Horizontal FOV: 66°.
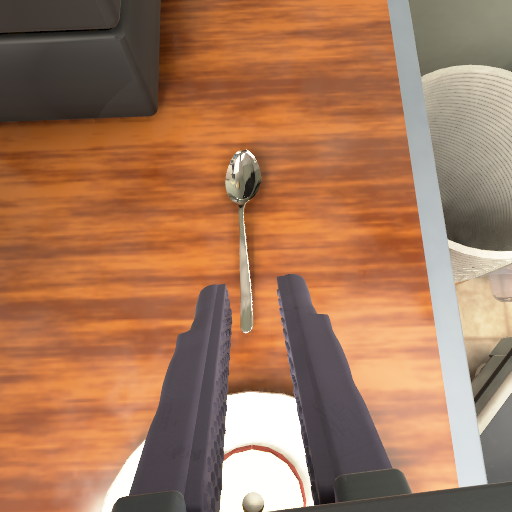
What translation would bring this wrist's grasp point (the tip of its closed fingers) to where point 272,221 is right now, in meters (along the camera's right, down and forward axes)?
(0.014, -0.044, 0.136)

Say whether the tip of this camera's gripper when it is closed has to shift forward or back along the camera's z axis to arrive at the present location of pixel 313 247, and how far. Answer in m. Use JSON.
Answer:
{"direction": "forward", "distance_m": 0.131}

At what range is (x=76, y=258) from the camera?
0.30 metres

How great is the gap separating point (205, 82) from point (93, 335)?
222 mm

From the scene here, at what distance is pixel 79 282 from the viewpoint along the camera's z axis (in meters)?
0.29

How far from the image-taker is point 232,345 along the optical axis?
0.28 metres

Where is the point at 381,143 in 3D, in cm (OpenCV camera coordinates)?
(10.1, -9.0, 31.9)

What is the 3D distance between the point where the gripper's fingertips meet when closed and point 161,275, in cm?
14.5

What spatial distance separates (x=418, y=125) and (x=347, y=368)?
28.3cm

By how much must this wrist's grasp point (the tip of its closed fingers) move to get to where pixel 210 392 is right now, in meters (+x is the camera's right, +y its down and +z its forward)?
(-0.010, 0.017, -0.068)

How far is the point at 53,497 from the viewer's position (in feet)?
0.85

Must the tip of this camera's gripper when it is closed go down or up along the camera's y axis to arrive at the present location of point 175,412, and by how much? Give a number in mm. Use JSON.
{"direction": "down", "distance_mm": 19}

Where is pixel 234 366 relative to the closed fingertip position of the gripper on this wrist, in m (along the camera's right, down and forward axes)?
(-0.014, 0.060, 0.110)

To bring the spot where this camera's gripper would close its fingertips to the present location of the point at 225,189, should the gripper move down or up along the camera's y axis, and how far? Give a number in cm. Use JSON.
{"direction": "up", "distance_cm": 7.0}

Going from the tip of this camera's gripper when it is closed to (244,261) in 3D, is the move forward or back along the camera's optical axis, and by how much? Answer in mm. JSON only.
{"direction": "forward", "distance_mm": 121}

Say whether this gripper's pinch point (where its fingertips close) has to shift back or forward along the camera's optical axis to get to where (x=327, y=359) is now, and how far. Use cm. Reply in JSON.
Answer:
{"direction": "back", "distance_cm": 6.3}

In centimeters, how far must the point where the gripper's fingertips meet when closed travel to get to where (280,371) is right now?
12.7

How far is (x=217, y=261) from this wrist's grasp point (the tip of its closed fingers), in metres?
0.13

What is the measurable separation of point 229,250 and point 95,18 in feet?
0.55

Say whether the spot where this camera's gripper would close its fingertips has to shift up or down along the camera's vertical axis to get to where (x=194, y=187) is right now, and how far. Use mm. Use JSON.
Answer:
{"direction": "up", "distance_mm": 71}
